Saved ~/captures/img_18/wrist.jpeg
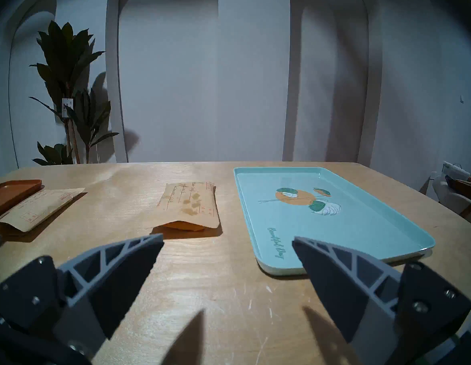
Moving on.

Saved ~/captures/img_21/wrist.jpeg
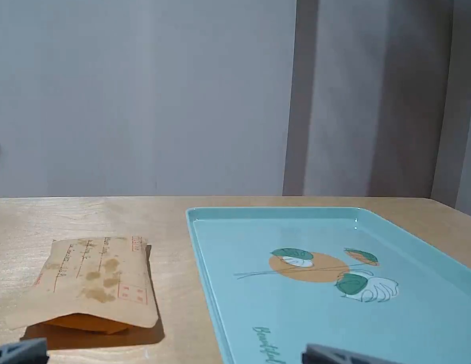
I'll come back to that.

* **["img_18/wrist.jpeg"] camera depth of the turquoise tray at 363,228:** 0.258 m.
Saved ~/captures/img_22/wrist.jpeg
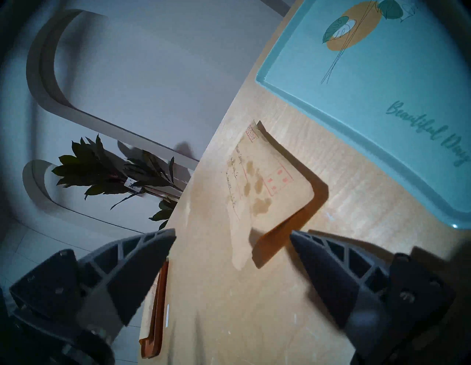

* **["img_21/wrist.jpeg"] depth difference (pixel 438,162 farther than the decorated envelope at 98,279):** 1.653 m.
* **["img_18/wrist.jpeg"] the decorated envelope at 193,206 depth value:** 0.259 m.
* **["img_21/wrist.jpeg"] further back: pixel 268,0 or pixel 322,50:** Pixel 322,50.
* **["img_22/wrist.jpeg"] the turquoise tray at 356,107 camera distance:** 0.116 m.
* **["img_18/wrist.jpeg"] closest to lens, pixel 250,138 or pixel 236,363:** Pixel 236,363.
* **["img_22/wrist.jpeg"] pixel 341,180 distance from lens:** 0.112 m.
